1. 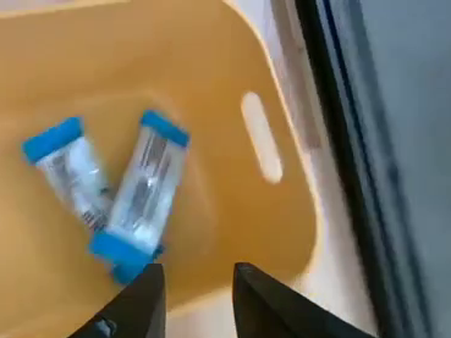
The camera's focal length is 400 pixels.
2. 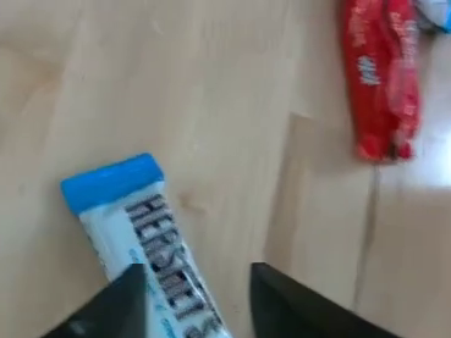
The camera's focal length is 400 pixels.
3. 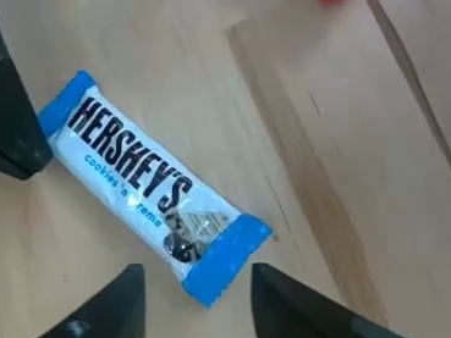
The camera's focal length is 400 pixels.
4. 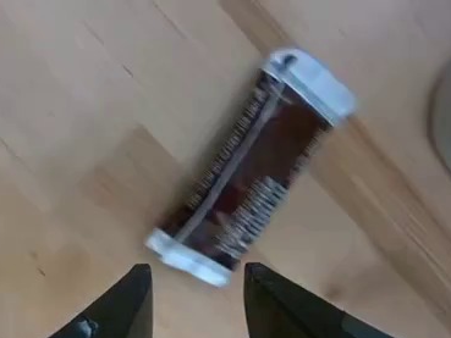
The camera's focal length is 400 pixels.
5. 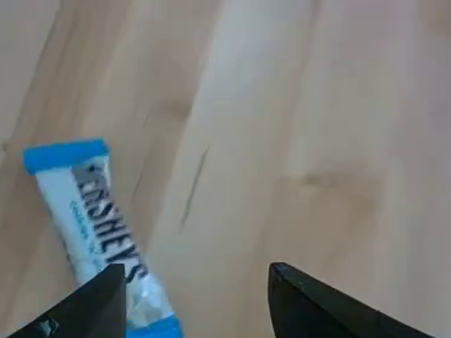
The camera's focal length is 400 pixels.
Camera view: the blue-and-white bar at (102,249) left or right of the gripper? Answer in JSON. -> {"estimate": "left"}
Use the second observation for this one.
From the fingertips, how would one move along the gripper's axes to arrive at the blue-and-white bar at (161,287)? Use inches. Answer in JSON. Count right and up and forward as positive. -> {"right_in": -0.5, "up_in": -0.4, "forward_in": 0.7}
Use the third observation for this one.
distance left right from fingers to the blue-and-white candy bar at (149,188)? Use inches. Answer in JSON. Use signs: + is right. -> {"right_in": -0.7}
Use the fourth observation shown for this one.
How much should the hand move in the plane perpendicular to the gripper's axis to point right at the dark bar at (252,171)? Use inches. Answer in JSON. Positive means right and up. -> {"right_in": 0.6, "up_in": 1.0}
